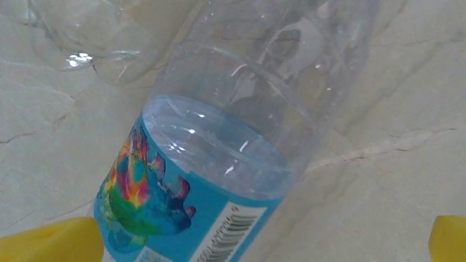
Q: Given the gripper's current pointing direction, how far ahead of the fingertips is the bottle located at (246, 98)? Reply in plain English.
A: The forward offset of the bottle located at (246, 98) from the gripper's fingertips along the gripper's pointing direction is 4.2cm.
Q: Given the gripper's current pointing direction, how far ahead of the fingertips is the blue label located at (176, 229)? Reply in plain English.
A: The forward offset of the blue label located at (176, 229) from the gripper's fingertips along the gripper's pointing direction is 1.6cm.
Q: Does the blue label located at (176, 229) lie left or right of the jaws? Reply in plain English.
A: To bring the tool in line with the blue label located at (176, 229), nudge it left.
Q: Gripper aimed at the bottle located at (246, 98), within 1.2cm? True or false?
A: false
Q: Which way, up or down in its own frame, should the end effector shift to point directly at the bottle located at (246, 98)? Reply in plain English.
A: For pointing at the bottle located at (246, 98), the required vertical shift in the gripper's frame is up.
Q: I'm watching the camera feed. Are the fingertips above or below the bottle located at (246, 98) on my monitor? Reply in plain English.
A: In the photo, the fingertips are below the bottle located at (246, 98).
